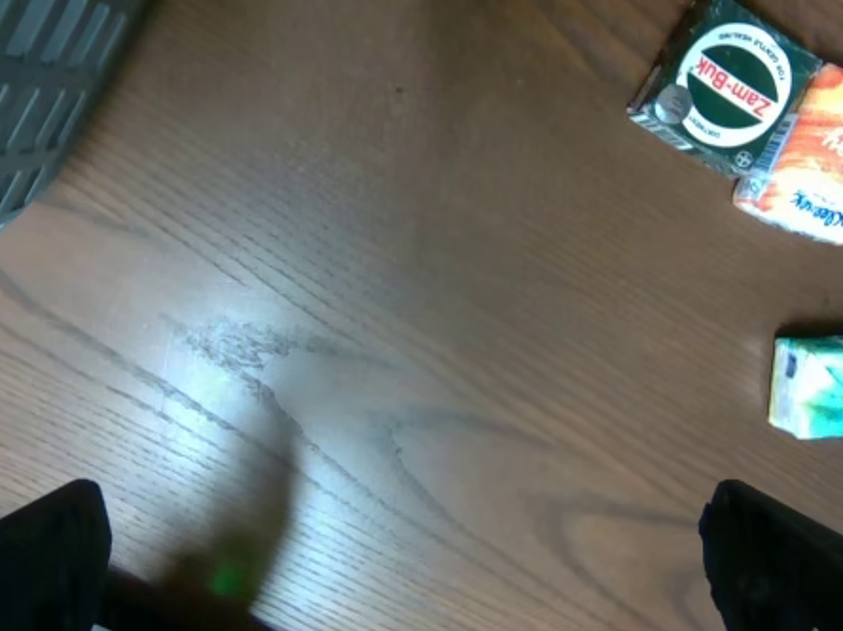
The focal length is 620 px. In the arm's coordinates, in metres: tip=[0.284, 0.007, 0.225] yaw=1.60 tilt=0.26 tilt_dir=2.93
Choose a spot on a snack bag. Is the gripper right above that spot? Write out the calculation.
Snack bag: at (806, 192)
Spot straight below the gripper: (370, 274)
Error right in the image ≈ 0.208 m
Error up in the image ≈ 0.045 m
Image right, in the arm's axes = (cos(yaw), sin(yaw)) = (cos(1.60), sin(1.60)) = (-0.029, 1.000)
Image up, in the arm's axes = (-sin(yaw), cos(yaw)) = (-1.000, -0.029)
Move = error right × image right + error up × image up = 0.208 × (-0.029, 1.000) + 0.045 × (-1.000, -0.029) = (-0.051, 0.207) m
Goal = tip + move = (0.284, 0.007) + (-0.051, 0.207) = (0.233, 0.214) m
Length of the move = √((-0.051)² + 0.207²) = 0.213 m
Lined up (within 0.02 m)? 0.213 ≥ 0.02, so no
